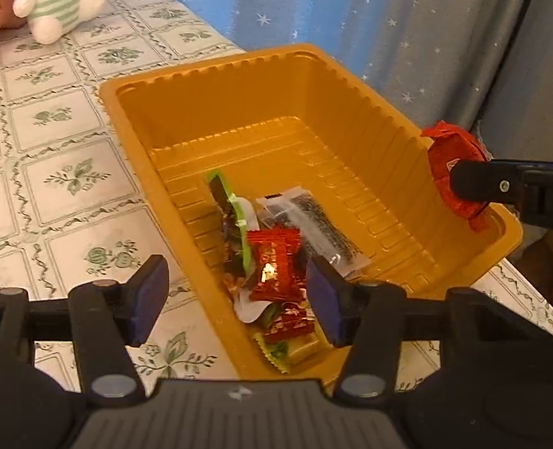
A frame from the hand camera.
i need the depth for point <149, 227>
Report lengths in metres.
0.307 metres
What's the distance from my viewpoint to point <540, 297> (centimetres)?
31.4 centimetres
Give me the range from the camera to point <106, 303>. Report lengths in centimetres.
9.2 centimetres
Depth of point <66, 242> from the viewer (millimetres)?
284 millimetres
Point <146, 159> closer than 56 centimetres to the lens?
Yes
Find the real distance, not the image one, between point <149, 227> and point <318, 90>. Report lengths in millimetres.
205 millimetres
